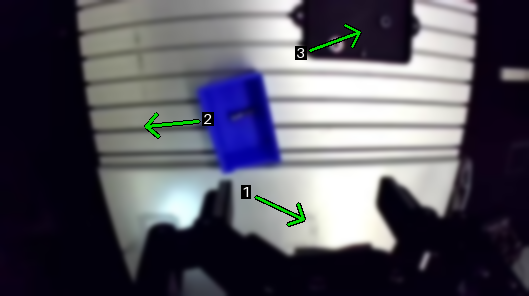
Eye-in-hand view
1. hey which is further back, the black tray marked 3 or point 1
Point 1.
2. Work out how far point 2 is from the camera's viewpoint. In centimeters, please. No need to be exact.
Around 55 centimeters.
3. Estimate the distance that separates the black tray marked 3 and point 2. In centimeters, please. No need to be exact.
Around 43 centimeters.
